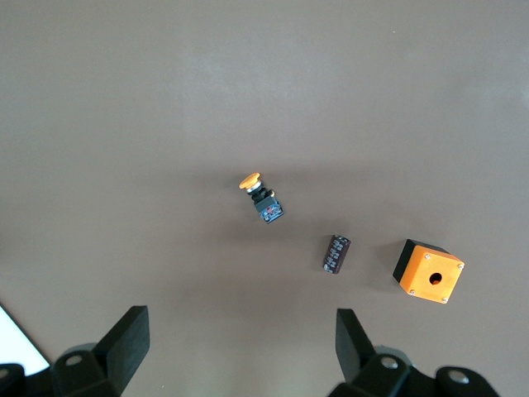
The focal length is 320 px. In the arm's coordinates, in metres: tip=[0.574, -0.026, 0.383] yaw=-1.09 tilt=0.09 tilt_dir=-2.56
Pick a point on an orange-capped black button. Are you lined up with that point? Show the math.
Orange-capped black button: pixel (263, 199)
Spot straight below the gripper: (255, 191)
Error right in the image ≈ 0.013 m
Error up in the image ≈ -0.015 m
Image right, in the arm's axes = (cos(yaw), sin(yaw)) = (cos(-1.09), sin(-1.09)) = (0.462, -0.887)
Image up, in the arm's axes = (-sin(yaw), cos(yaw)) = (0.887, 0.462)
Move = error right × image right + error up × image up = 0.013 × (0.462, -0.887) + (-0.015) × (0.887, 0.462) = (-0.007, -0.018) m
Target = tip + move = (0.574, -0.026) + (-0.007, -0.018) = (0.567, -0.044) m
Length of the move = √((-0.007)² + (-0.018)²) = 0.019 m
Lined up (within 0.02 m)? 0.019 < 0.02, so yes
